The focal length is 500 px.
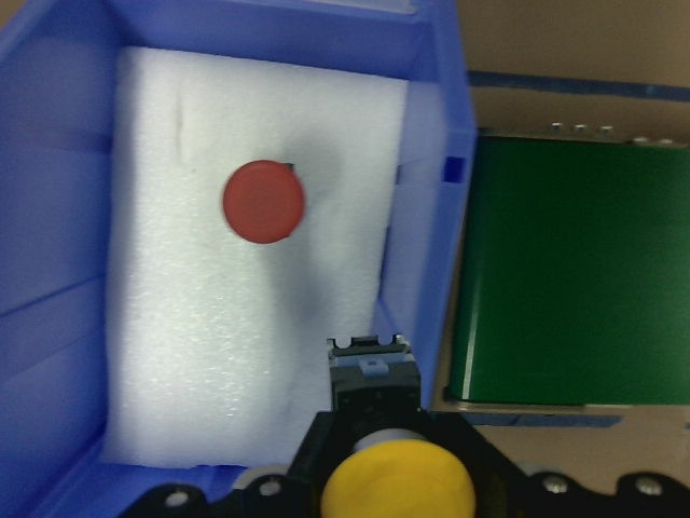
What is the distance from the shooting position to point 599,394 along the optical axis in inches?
11.78

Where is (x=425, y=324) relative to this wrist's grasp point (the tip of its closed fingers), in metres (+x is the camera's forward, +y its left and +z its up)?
(0.051, -0.020, 0.031)

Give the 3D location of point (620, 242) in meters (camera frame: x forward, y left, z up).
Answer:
(0.290, -0.158, 0.011)

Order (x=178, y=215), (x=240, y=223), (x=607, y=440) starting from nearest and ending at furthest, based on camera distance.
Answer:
(x=240, y=223) < (x=178, y=215) < (x=607, y=440)

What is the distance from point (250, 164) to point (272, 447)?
18.9 cm

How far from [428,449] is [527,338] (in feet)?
0.630

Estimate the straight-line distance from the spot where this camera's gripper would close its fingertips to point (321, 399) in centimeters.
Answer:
17.5

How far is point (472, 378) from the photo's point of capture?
0.293 metres

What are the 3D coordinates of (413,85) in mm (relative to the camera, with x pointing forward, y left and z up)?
(282, -37, 99)

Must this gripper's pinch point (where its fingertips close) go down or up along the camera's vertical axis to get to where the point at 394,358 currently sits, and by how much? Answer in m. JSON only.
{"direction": "up", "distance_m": 0.025}

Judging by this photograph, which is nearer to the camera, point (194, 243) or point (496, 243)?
point (496, 243)

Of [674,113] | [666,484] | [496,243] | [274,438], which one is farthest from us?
[674,113]

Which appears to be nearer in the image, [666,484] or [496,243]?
[666,484]

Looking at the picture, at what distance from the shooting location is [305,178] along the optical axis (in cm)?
30.8

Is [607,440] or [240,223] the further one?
[607,440]

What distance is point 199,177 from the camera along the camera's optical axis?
1.000 feet

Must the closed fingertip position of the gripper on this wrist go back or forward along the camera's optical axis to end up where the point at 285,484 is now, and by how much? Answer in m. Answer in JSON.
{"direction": "back", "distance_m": 0.047}

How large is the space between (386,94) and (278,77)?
6.6 centimetres

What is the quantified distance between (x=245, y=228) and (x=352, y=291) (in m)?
0.090

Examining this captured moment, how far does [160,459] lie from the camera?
12.88 inches

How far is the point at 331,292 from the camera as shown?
318 millimetres

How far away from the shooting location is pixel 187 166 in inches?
11.95

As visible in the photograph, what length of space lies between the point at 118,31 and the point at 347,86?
0.133 metres

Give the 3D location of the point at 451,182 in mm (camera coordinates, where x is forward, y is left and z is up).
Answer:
(196, -41, 31)

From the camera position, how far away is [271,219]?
260mm

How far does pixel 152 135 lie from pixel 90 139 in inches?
1.37

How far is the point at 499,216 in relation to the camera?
11.14 inches
